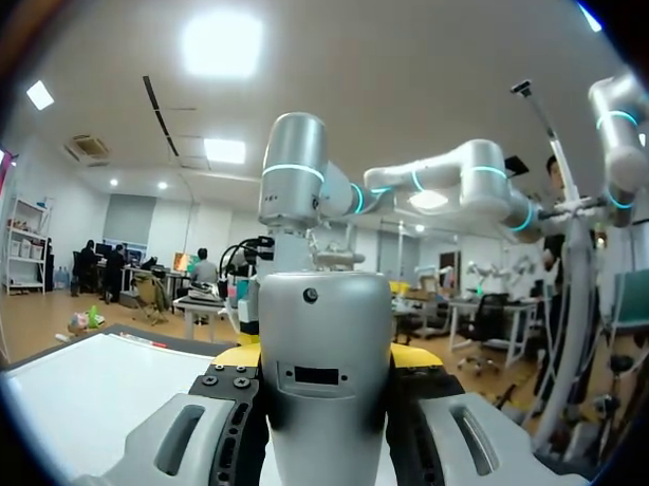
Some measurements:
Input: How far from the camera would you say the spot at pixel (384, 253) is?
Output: Roughly 470.8 cm from the viewpoint.
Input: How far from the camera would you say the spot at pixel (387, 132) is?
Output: Roughly 228.2 cm from the viewpoint.
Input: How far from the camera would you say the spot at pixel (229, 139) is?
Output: Roughly 258.2 cm from the viewpoint.
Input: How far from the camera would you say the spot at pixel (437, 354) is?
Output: Roughly 248.1 cm from the viewpoint.
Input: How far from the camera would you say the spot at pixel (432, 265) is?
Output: Roughly 494.1 cm from the viewpoint.
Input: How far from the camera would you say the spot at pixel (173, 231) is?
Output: Roughly 415.4 cm from the viewpoint.
